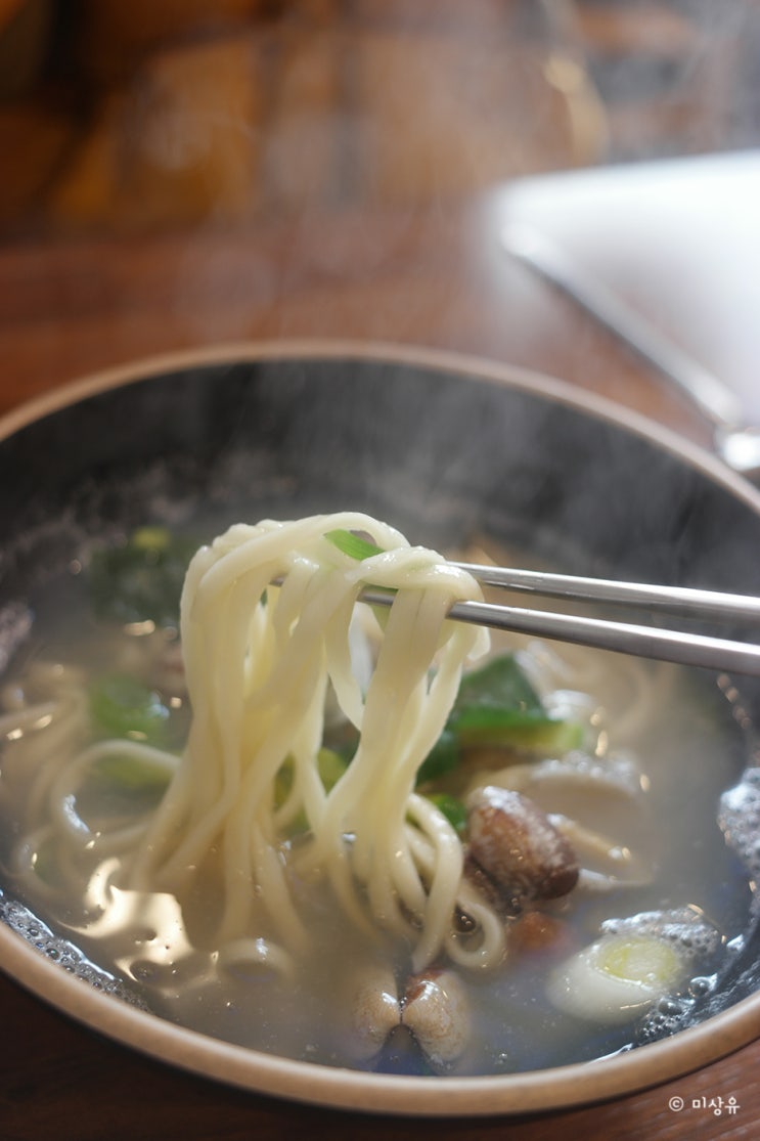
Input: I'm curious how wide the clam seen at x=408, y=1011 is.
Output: The span of the clam seen at x=408, y=1011 from edge to edge is 1.1 inches.
